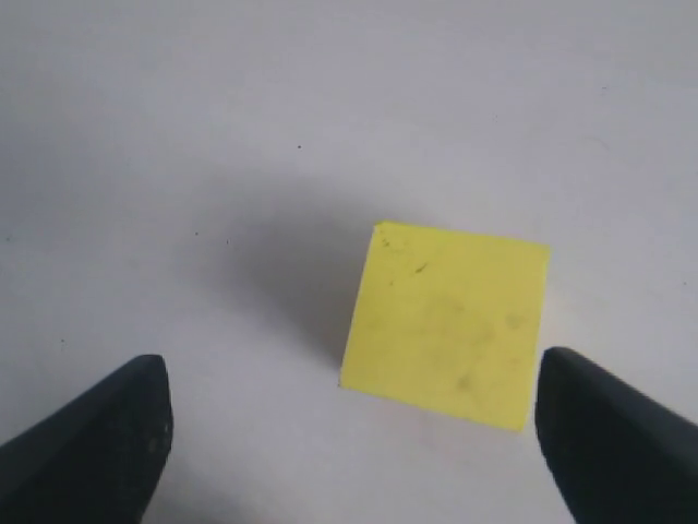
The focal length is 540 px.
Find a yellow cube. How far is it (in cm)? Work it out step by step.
Location: (444, 333)
Endpoints: (357, 303), (535, 338)
Apparent size = √((535 - 357)² + (338 - 303)²) = 181 px
True size ≈ 5.9 cm
Depth = focal length · true size / apparent size = 540 · 5.9 / 181 = 17.6 cm
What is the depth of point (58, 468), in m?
0.079
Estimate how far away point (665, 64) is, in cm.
25.1
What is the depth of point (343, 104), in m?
0.290
